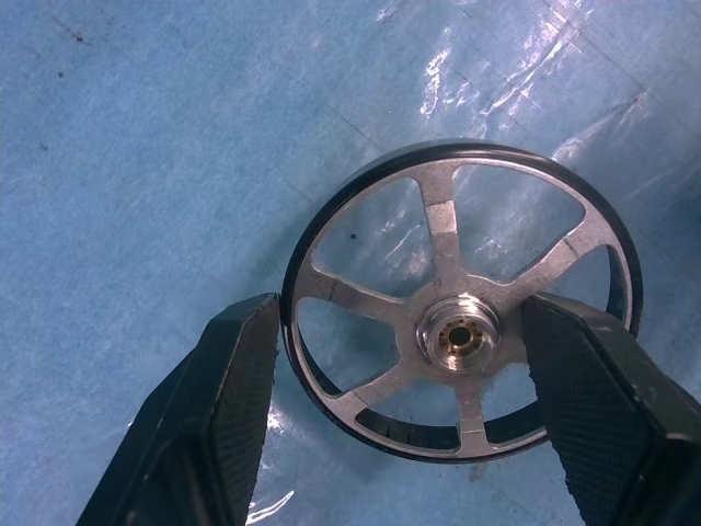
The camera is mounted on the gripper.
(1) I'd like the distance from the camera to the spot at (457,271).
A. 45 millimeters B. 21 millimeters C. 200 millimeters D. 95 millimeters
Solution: D
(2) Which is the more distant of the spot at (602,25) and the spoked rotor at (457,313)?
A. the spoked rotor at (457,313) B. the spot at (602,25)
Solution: B
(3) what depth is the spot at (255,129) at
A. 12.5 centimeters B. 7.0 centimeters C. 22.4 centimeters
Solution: A
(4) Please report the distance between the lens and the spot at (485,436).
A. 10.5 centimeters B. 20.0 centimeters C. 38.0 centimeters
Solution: A
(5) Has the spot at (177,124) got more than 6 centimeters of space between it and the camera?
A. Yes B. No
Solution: A
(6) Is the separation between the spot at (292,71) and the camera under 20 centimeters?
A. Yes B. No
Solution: A
